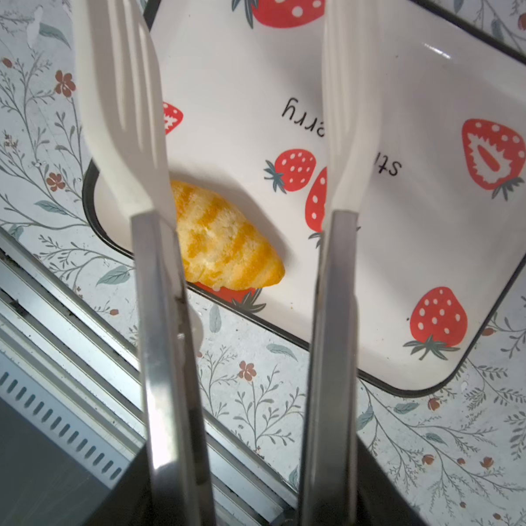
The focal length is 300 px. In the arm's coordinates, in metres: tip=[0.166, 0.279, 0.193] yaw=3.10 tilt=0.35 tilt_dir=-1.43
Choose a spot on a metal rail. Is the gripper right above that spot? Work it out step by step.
Metal rail: at (18, 296)
Going straight down, the gripper lands at: (264, 291)
Error right in the picture ~ -0.234 m
Error up in the picture ~ -0.006 m
Picture right, in the arm's axes = (cos(yaw), sin(yaw)) = (cos(3.10), sin(3.10)) = (-0.999, 0.042)
Picture up, in the arm's axes = (-sin(yaw), cos(yaw)) = (-0.042, -0.999)
Move = error right * picture right + error up * picture up = -0.234 * (-0.999, 0.042) + (-0.006) * (-0.042, -0.999) = (0.234, -0.004) m
New position = tip + move = (0.166, 0.279) + (0.234, -0.004) = (0.400, 0.275) m
Length of the move = sqrt(0.234**2 + (-0.004)**2) = 0.234 m
Lined up (within 0.02 m)? 0.234 >= 0.02, so no
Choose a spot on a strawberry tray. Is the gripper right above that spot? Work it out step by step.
Strawberry tray: at (406, 254)
Going straight down, the gripper lands at: (264, 291)
Error right in the picture ~ 0.124 m
Error up in the picture ~ 0.032 m
Picture right, in the arm's axes = (cos(yaw), sin(yaw)) = (cos(3.10), sin(3.10)) = (-0.999, 0.042)
Picture up, in the arm's axes = (-sin(yaw), cos(yaw)) = (-0.042, -0.999)
Move = error right * picture right + error up * picture up = 0.124 * (-0.999, 0.042) + 0.032 * (-0.042, -0.999) = (-0.125, -0.027) m
New position = tip + move = (0.166, 0.279) + (-0.125, -0.027) = (0.041, 0.252) m
Length of the move = sqrt((-0.125)**2 + (-0.027)**2) = 0.128 m
Lined up (within 0.02 m)? 0.128 >= 0.02, so no
